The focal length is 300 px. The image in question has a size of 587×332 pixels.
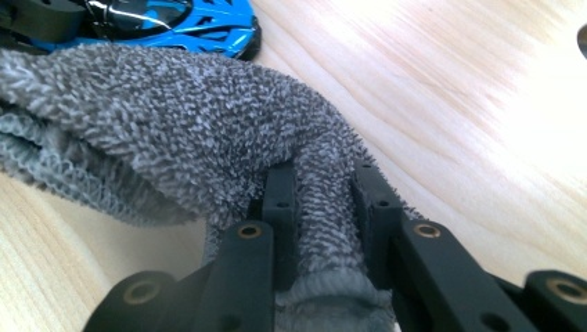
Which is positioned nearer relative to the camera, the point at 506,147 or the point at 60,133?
the point at 60,133

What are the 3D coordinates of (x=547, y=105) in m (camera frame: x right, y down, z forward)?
(0.138, -0.032, 0.162)

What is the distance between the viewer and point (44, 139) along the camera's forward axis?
0.216 feet

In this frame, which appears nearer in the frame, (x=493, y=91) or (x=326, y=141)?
(x=326, y=141)

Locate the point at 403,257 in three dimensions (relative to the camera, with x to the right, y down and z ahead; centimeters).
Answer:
(2.4, 2.0, 6.5)

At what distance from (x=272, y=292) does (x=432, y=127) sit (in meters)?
0.131

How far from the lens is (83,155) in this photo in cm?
6.9

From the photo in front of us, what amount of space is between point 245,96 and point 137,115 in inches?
1.12

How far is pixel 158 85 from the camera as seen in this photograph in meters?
0.074

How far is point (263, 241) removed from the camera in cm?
6.4

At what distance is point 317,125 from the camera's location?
0.316 feet

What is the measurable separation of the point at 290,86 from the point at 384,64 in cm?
9.3

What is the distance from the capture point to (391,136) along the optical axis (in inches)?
5.84

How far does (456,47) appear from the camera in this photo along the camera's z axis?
17.4cm

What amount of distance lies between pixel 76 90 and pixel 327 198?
0.064 m

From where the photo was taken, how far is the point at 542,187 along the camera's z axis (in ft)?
0.468

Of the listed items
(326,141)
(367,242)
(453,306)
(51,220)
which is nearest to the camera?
(453,306)
